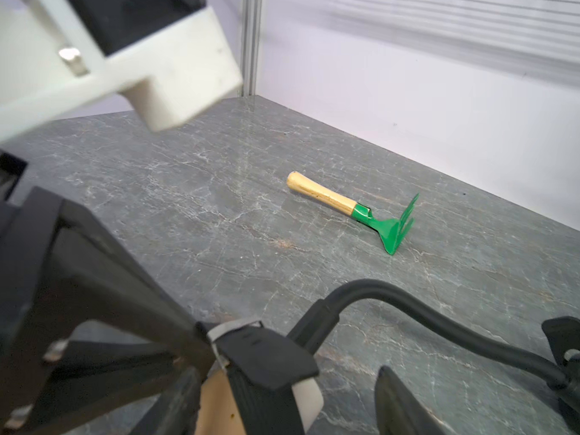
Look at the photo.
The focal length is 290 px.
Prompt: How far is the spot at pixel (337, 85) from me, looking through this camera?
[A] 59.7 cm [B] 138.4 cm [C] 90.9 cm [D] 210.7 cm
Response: A

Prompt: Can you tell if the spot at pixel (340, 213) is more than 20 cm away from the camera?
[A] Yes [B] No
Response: A

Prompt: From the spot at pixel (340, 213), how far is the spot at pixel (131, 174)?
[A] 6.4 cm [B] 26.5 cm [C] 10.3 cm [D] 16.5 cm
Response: B

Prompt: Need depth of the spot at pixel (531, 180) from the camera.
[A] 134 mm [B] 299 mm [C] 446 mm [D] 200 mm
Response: C

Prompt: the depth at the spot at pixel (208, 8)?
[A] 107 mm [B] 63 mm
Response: B

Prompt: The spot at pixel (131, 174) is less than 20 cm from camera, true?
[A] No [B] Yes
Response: A

